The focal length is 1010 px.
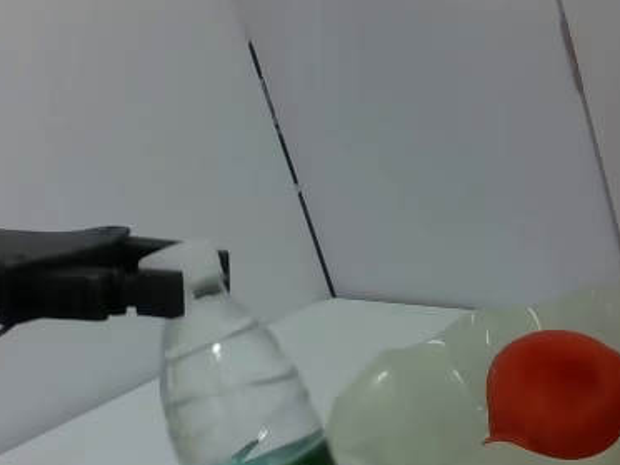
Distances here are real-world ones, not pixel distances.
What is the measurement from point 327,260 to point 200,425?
610 mm

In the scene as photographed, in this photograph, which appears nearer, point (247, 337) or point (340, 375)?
point (247, 337)

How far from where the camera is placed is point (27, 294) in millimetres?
397

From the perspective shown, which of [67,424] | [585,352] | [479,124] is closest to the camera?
[585,352]

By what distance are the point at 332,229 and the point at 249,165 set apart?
0.102 metres

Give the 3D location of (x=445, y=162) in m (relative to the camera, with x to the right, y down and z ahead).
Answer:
(0.107, -0.055, 0.801)

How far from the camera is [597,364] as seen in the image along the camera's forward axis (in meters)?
0.504

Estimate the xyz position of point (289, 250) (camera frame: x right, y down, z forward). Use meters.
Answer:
(-0.021, 0.018, 1.010)

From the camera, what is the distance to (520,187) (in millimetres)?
740

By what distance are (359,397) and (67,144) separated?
0.438m

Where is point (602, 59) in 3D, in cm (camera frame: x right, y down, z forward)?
(17.9, -10.6, 63.7)

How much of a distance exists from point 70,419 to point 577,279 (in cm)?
46.9

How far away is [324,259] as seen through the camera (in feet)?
3.344

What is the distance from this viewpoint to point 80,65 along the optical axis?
2.971 ft

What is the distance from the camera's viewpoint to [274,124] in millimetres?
997

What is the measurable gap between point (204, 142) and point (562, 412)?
1.789 ft

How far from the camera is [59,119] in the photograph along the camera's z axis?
2.947 feet

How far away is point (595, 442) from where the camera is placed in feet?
1.609

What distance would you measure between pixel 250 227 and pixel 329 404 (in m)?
0.299

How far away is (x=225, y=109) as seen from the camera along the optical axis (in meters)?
0.972

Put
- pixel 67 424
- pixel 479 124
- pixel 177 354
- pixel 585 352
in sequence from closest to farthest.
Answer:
1. pixel 177 354
2. pixel 585 352
3. pixel 479 124
4. pixel 67 424

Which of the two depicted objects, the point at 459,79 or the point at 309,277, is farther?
the point at 309,277

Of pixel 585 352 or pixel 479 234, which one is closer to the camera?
pixel 585 352
